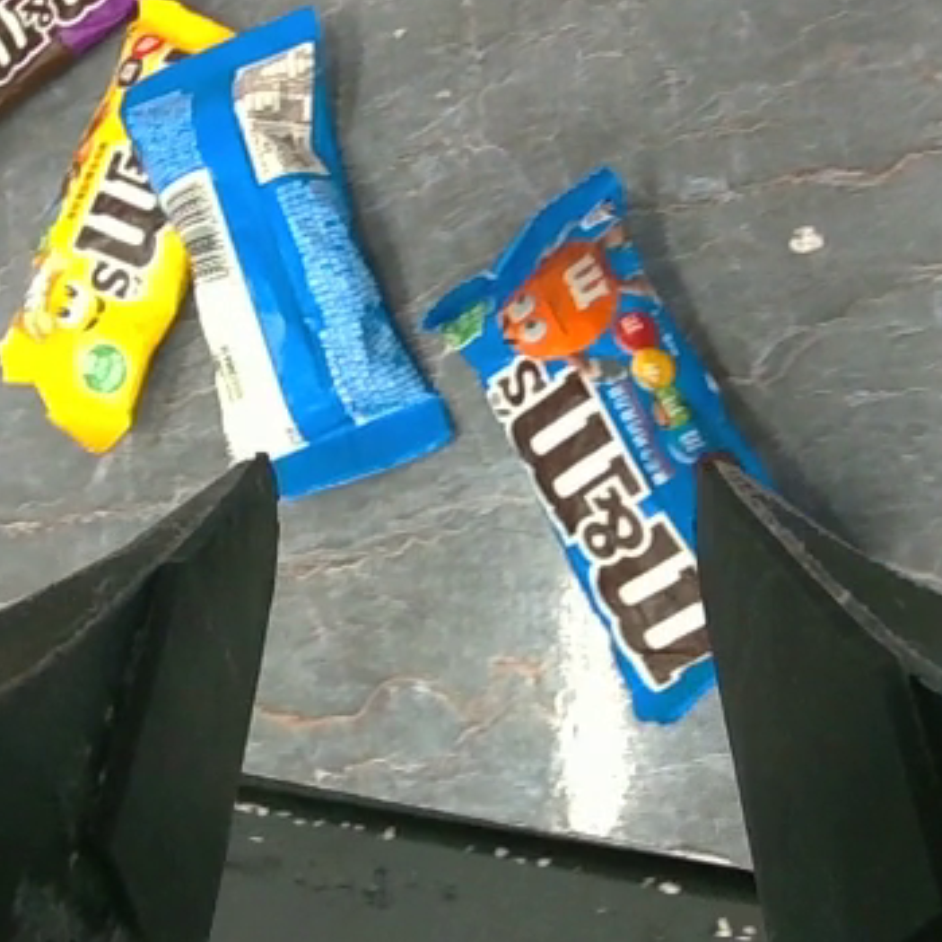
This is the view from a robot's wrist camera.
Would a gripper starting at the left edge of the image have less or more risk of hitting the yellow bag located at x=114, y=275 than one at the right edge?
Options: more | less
more
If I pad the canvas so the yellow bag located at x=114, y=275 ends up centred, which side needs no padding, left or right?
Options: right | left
right
